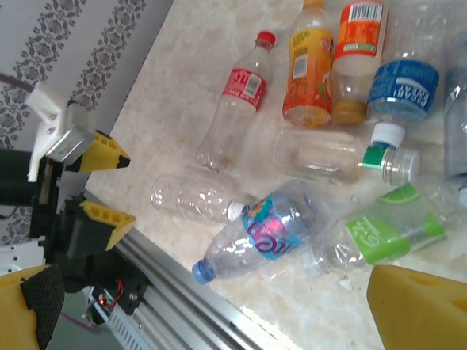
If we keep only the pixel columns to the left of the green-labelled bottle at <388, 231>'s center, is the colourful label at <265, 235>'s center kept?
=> yes
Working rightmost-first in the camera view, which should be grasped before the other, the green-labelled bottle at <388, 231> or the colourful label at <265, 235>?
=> the green-labelled bottle
